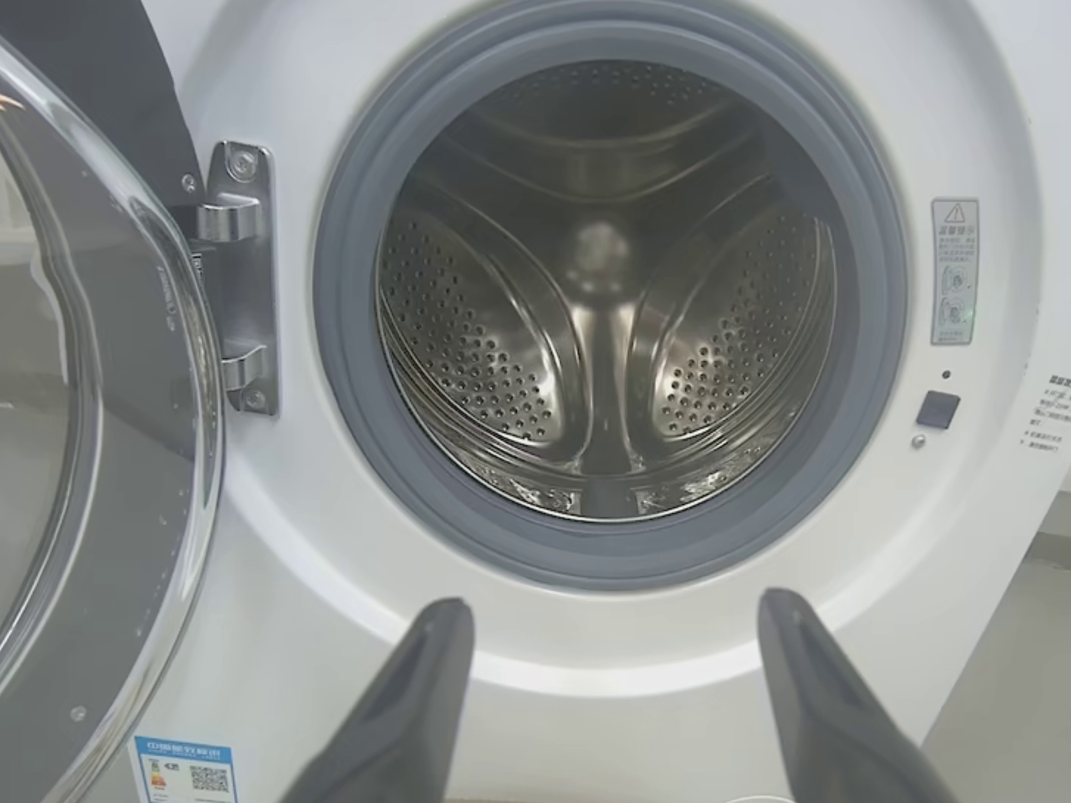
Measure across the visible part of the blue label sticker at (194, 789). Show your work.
Real size: about 6.9 cm
Endpoints: (140, 789), (236, 789)
Size in pixels = 236 - 140 = 96 px
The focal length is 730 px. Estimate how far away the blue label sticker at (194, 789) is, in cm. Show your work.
Distance from the camera = focal length * real size / size in pixels = 730 * 6.9 / 96 = 52.5 cm
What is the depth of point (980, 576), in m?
0.47
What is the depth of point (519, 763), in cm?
51.8
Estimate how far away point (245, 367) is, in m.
0.36
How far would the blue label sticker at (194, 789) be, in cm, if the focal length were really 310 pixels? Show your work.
Distance from the camera = focal length * real size / size in pixels = 310 * 6.9 / 96 = 22.3 cm
